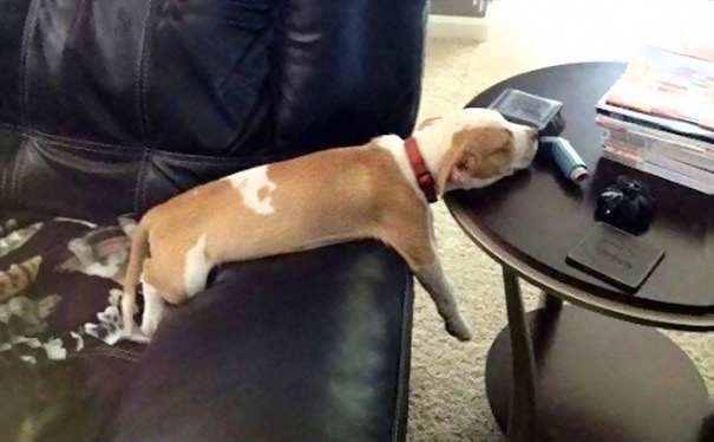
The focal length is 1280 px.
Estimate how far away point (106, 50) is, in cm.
160.7
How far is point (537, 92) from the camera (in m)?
1.663
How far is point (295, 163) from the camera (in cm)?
158.3
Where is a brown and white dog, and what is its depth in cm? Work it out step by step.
Position in the image: (323, 208)
Endpoints: (129, 265), (536, 148)
Apparent span = sqrt((536 - 129)**2 + (265 - 148)**2) = 423 px
Physical span ~ 52.0 cm
Distance = focal length * physical span / apparent span = 1280 * 52.0 / 423 = 157.4 cm
